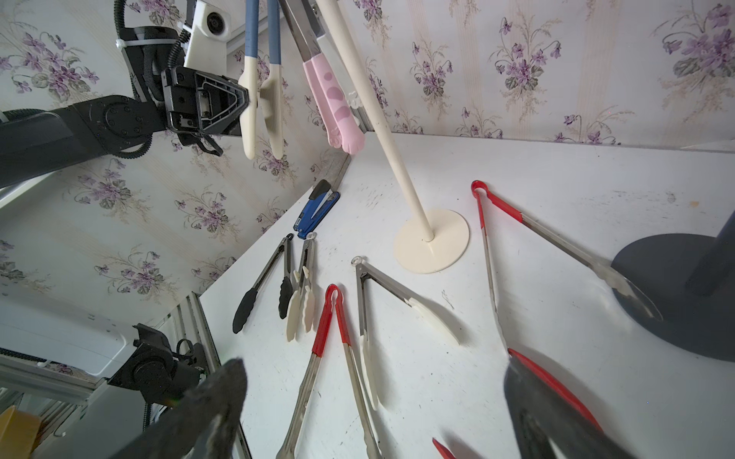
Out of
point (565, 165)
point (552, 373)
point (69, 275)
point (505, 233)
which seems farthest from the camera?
point (69, 275)

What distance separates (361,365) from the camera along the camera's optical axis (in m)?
0.377

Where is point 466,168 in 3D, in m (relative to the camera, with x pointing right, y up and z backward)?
(0.210, 0.120, -0.563)

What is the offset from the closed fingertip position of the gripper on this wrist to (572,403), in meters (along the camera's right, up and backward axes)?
(0.200, -0.113, -0.161)

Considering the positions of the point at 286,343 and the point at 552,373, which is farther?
the point at 286,343

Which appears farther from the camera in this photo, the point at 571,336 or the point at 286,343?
the point at 286,343

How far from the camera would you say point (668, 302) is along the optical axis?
10.95 inches

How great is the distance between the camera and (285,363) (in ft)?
1.449

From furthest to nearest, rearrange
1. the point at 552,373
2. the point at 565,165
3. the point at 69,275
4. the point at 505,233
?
the point at 69,275
the point at 565,165
the point at 505,233
the point at 552,373

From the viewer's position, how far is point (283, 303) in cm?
49.6

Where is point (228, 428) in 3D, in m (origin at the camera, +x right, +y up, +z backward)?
(-0.048, -0.064, -0.088)

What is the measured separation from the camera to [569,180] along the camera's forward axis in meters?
0.435

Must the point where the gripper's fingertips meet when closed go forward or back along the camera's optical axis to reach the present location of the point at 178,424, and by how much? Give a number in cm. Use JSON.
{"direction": "back", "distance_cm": 2.8}

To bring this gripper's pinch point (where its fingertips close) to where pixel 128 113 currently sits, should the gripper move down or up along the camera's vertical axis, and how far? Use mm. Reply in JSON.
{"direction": "up", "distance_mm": 186}

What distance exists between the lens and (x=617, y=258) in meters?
0.327

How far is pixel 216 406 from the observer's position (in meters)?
0.082

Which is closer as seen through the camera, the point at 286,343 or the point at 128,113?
the point at 128,113

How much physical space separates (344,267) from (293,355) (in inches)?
6.86

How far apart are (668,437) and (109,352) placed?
25.44 inches

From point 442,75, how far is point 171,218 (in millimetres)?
752

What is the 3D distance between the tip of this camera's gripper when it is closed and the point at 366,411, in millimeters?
290

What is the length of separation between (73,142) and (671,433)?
674 millimetres

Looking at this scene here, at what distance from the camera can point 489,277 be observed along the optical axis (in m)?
0.381

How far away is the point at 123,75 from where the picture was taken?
54.0 centimetres

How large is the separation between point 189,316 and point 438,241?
64.0 cm

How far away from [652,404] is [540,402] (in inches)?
11.55

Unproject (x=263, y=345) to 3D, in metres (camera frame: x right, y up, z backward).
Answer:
(-0.200, -0.208, -0.486)
